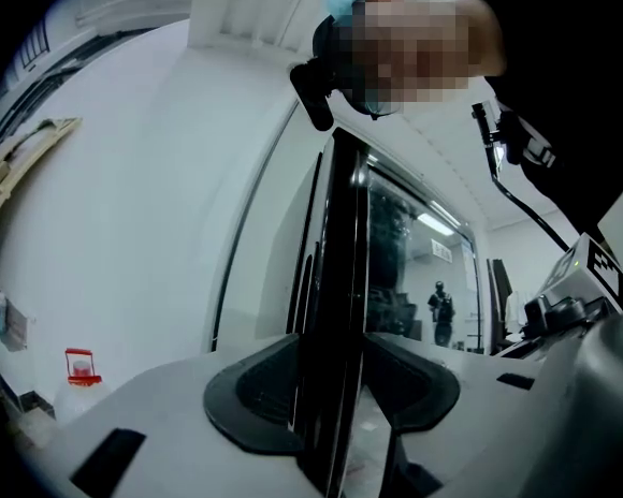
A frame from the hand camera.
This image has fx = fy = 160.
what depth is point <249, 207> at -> 81.0cm, roughly.
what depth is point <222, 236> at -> 61.7cm, roughly.
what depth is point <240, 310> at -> 64.3cm, roughly.
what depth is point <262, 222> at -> 83.1cm, roughly.
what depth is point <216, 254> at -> 59.0cm, roughly.
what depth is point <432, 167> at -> 160.1cm, roughly.
